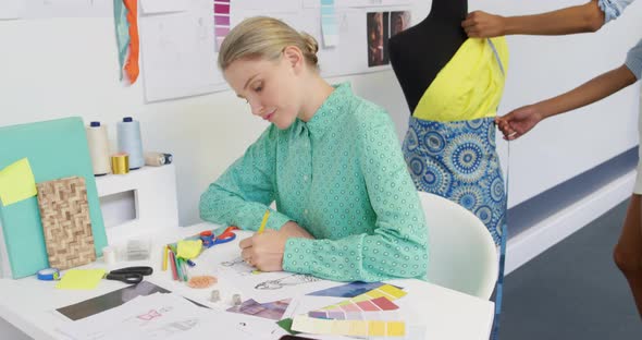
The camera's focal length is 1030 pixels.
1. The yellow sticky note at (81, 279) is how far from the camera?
2.65 m or so.
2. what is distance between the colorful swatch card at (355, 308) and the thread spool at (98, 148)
It comes to 0.96 m.
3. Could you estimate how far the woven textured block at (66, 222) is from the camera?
The camera is 2.77 m from the woven textured block at (66, 222).
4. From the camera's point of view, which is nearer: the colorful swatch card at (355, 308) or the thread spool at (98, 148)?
The colorful swatch card is nearer.
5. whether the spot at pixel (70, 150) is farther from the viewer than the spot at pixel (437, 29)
No.
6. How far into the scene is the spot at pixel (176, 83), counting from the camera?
Somewhere near 3.30 m.
